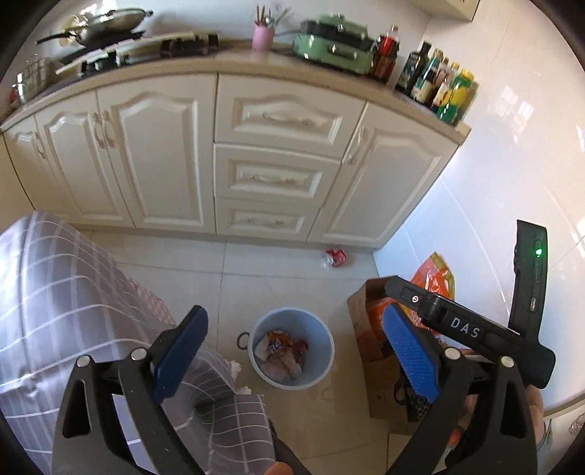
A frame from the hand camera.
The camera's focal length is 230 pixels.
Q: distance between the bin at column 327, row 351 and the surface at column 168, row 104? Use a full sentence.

The surface at column 168, row 104 lies at a distance from the bin at column 327, row 351 of about 84.3 centimeters.

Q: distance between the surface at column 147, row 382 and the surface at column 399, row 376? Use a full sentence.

The surface at column 399, row 376 lies at a distance from the surface at column 147, row 382 of about 77.5 centimeters.

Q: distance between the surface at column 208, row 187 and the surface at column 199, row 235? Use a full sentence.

The surface at column 199, row 235 lies at a distance from the surface at column 208, row 187 of about 31.0 centimeters.

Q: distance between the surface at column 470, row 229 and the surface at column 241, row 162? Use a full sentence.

The surface at column 241, row 162 lies at a distance from the surface at column 470, row 229 of about 78.3 centimeters.

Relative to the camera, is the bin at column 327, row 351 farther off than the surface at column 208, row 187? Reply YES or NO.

NO

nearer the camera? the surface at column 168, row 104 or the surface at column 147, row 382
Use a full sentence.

Looking at the surface at column 168, row 104 and the surface at column 147, row 382, the camera sits closer to the surface at column 147, row 382.

